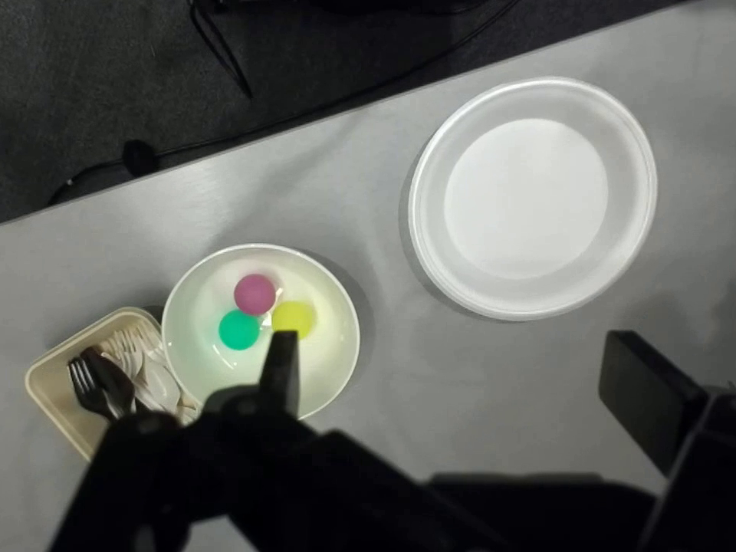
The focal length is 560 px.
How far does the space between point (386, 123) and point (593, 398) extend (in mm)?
363

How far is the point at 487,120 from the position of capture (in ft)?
1.685

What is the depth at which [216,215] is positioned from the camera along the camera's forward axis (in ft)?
1.765

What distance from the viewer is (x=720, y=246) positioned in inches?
22.19

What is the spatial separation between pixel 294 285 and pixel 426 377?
17.4cm

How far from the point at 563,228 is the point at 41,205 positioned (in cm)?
123.1

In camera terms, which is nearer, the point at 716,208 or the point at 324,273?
the point at 324,273

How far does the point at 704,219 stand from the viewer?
0.555 metres

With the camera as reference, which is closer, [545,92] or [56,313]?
[545,92]

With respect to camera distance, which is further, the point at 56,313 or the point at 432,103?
the point at 56,313

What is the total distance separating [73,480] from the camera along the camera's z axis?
61.9cm

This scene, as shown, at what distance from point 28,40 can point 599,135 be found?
1.228 meters

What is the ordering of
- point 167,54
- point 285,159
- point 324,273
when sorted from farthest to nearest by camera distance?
point 167,54
point 285,159
point 324,273

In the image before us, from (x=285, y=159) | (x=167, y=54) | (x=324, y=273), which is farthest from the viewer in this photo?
(x=167, y=54)

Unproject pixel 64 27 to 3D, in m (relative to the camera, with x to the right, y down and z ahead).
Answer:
(-0.660, -0.539, 1.191)

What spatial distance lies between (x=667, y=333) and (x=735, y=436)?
1.781ft

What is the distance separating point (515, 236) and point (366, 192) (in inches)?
5.91

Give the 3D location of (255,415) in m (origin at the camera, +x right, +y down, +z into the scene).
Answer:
(-0.023, 0.028, 0.111)

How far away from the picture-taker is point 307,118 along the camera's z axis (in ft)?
4.122

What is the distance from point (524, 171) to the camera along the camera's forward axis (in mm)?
535

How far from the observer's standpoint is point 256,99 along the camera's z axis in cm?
124.6

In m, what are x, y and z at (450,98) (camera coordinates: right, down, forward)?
(0.074, -0.161, 0.515)

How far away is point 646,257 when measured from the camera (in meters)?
0.564
